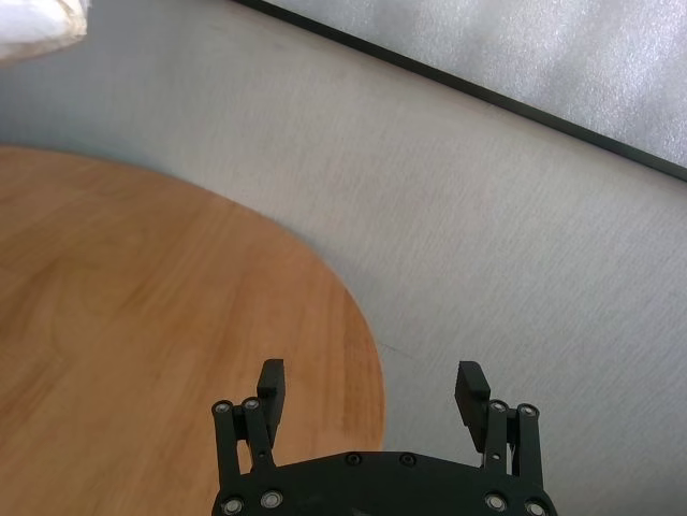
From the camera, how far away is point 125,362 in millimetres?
306

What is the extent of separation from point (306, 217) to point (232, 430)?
1.520 feet

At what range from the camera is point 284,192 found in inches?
22.58

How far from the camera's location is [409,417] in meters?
0.667

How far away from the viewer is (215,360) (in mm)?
337

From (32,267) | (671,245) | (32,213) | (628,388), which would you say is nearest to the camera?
(32,267)

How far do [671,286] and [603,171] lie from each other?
0.538 ft

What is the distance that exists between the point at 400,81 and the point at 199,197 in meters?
0.302

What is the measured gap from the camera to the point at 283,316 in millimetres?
413

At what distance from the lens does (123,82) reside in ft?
1.866

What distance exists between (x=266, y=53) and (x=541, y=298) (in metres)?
0.457

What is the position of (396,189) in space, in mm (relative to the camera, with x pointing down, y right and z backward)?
(-89, 67, -533)

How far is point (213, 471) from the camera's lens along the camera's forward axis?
10.20 inches

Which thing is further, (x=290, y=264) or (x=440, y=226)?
(x=440, y=226)

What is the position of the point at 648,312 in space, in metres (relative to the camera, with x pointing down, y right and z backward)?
(0.063, 0.371, -0.510)

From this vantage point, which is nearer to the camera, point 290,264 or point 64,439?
point 64,439

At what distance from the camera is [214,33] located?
514 millimetres

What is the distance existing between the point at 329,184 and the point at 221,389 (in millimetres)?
316

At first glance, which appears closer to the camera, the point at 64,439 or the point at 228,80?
the point at 64,439

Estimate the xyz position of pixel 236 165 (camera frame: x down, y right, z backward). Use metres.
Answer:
(-0.130, -0.145, -0.575)

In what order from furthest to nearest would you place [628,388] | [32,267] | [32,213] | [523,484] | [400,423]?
1. [400,423]
2. [628,388]
3. [32,213]
4. [32,267]
5. [523,484]

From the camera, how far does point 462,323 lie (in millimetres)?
581

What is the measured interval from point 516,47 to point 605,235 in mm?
237
